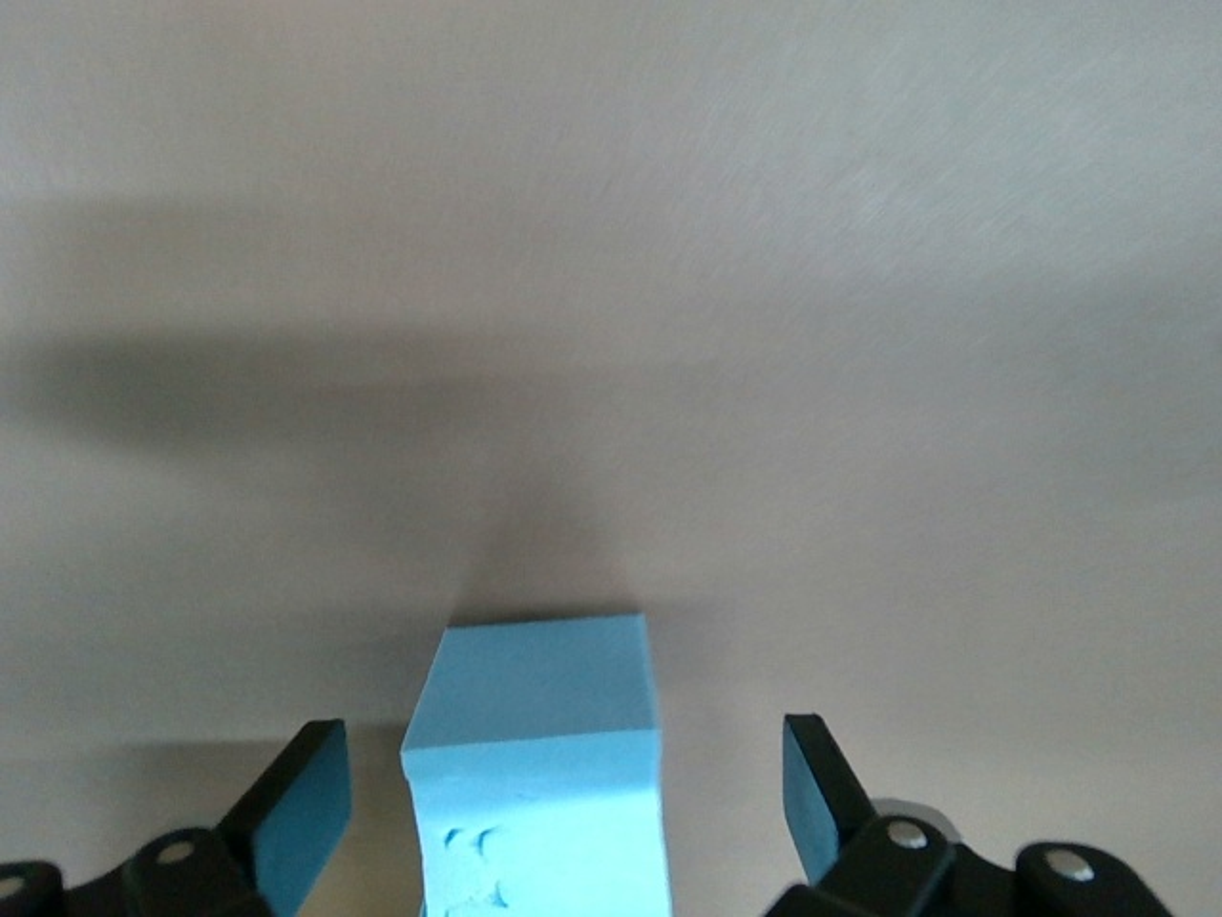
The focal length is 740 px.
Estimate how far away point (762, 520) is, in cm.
21.4
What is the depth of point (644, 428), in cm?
20.5
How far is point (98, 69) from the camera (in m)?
0.18
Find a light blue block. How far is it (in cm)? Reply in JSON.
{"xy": [531, 746], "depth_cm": 15.8}
